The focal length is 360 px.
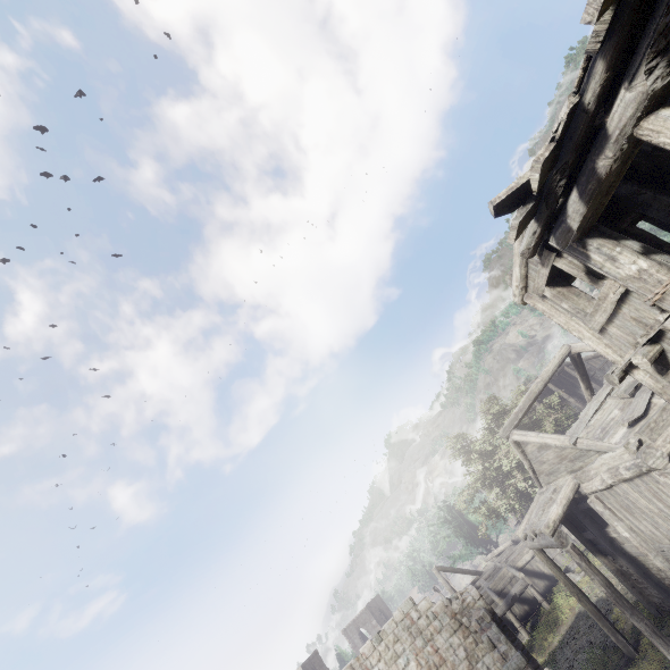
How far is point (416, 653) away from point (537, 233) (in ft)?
58.9

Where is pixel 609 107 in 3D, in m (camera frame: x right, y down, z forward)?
(3.58, -2.95, 4.85)

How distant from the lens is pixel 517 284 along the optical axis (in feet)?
27.9

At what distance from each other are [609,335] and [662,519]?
24.6ft

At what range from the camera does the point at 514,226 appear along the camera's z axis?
19.5 feet

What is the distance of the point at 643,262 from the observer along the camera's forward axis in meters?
5.92

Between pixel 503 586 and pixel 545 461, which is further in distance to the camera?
pixel 503 586

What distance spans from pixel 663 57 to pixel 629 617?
15489mm

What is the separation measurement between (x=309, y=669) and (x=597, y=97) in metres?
52.4

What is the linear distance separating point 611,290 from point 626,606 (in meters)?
11.8

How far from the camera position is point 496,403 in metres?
26.7

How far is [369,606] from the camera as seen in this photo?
185 feet

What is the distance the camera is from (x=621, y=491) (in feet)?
37.9

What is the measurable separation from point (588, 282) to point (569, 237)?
114 centimetres

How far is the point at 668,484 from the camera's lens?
31.4 ft

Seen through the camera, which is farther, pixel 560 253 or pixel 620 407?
pixel 620 407

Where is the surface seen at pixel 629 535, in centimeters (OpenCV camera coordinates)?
(1026, 699, 1245)

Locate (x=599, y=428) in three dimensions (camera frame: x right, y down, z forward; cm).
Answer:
(842, 301, 1152)

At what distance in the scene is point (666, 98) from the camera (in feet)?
14.6

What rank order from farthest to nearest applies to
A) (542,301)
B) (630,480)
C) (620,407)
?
(620,407)
(630,480)
(542,301)

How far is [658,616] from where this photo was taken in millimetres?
14622

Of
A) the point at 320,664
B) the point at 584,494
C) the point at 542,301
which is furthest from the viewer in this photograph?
the point at 320,664

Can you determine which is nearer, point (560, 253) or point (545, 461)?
point (560, 253)
